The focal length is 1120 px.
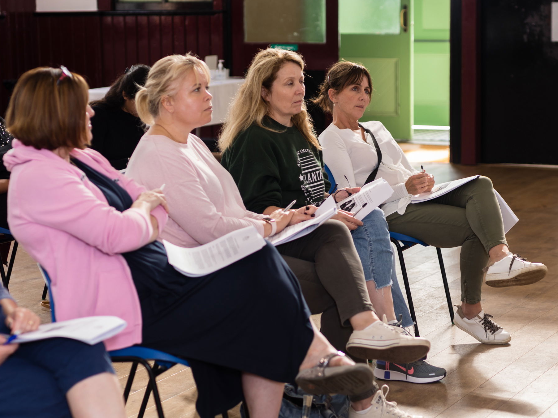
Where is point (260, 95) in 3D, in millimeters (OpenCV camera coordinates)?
(-64, -397, 3926)

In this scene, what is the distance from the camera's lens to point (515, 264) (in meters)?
4.40

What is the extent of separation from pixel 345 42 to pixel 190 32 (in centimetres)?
164

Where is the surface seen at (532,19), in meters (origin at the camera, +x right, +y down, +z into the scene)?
(2.13, -1.59, 9.33)

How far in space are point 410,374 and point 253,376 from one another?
3.82 feet

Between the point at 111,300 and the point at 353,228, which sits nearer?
the point at 111,300

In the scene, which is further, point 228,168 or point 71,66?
point 71,66

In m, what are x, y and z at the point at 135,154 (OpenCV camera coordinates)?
(-0.44, -0.17, 3.47)

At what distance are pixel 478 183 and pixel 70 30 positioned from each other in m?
7.34

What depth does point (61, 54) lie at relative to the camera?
1117cm

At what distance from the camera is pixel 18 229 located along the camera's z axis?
9.30ft

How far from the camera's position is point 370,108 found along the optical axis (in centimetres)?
1156

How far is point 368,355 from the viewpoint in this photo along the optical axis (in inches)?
134

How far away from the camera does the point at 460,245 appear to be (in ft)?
15.2

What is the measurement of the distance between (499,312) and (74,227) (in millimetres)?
2761

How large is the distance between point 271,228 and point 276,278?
0.58 m

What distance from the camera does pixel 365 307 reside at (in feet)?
11.4

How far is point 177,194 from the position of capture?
3.37 m

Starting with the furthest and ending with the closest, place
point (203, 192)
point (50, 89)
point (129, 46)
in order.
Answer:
point (129, 46)
point (203, 192)
point (50, 89)

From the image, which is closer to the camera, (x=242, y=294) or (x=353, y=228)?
(x=242, y=294)

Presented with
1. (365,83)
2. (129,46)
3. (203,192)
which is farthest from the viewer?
(129,46)

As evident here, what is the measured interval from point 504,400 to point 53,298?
175 cm

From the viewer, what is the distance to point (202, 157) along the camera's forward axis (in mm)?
3546
